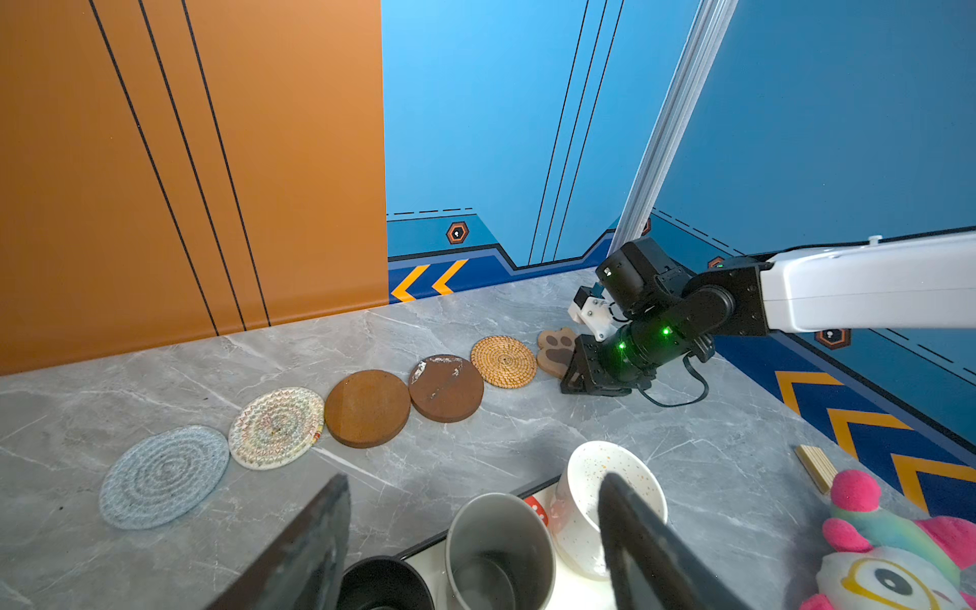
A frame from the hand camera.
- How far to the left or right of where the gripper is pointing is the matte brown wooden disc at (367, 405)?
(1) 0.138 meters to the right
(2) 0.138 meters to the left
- 2
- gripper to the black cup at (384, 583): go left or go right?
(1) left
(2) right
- 1
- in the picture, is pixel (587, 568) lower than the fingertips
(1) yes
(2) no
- 1
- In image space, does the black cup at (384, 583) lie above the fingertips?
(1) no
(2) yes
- 1
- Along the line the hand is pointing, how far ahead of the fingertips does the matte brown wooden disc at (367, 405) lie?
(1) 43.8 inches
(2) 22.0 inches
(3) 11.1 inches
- 3
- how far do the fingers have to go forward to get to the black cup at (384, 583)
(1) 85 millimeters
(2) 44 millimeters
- 1
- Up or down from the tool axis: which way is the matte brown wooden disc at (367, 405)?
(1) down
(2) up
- 1
